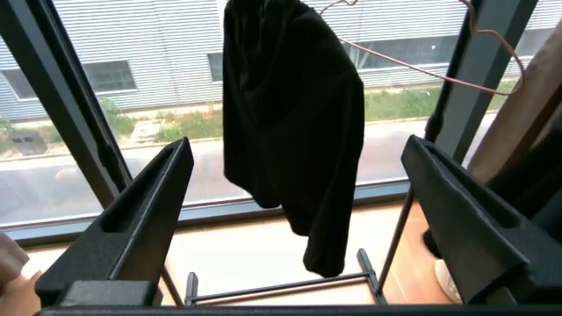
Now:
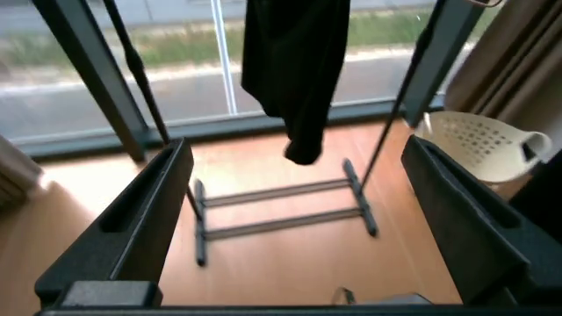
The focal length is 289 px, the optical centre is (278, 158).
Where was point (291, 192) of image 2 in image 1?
[298, 288]
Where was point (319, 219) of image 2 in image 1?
out of view
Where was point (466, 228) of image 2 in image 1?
on the gripper
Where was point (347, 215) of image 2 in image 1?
out of view
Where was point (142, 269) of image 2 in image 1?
on the gripper
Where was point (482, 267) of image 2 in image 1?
on the gripper
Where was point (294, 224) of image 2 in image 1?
out of view
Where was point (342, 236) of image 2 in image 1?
out of view
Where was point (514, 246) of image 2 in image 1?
on the gripper
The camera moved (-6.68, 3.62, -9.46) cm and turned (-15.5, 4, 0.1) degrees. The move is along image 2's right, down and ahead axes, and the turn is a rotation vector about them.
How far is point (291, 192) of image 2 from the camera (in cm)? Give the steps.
In image 1: (298, 288)
Lens distortion: small
Without the rotation = (298, 288) rotated by (15.5, -4, -0.1) degrees = (277, 202)
Parallax in x = 277 - 291 = -14 px
Pixels from centre = 277 - 278 = -1 px
Depth = (focal length * move right - pixels from centre * move ahead) / parallax = (289 * (-6.68) - (-1) * (-9.46)) / (-14) = (-1930.52 - 9.46) / (-14) = -1939.98 / (-14) = 138.6 cm
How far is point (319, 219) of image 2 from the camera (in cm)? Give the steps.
In image 1: out of view, so can't triangulate
Depth by eye ≈ 128.6 cm
